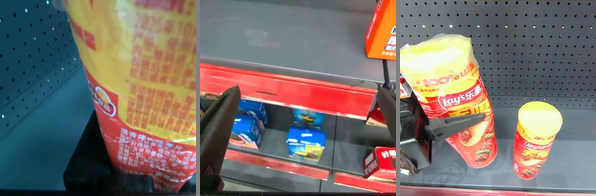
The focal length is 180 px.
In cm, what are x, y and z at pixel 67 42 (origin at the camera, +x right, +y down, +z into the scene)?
(-6.9, -13.0, 43.7)

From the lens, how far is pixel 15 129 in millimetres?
380

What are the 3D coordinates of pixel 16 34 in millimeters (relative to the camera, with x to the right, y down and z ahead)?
(-134, -106, 318)

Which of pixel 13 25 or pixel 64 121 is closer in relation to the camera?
pixel 13 25

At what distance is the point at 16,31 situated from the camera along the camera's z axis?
1.040 ft

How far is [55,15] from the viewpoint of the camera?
14.76 inches

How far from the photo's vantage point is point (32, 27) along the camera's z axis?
341 mm

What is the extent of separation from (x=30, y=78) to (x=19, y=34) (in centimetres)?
8.6

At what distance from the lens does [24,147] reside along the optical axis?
35.4 centimetres

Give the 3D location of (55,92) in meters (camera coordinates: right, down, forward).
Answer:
(-0.102, -0.014, 0.458)

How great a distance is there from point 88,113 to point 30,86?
0.429 feet

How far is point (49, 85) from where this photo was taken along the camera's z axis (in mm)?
433

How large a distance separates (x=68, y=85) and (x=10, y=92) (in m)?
0.157

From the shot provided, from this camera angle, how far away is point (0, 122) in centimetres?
34.8

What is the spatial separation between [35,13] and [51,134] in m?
0.226

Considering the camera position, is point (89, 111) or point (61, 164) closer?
point (61, 164)

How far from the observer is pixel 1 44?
302mm

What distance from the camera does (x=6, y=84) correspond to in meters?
0.333

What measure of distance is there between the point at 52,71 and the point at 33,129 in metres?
0.135
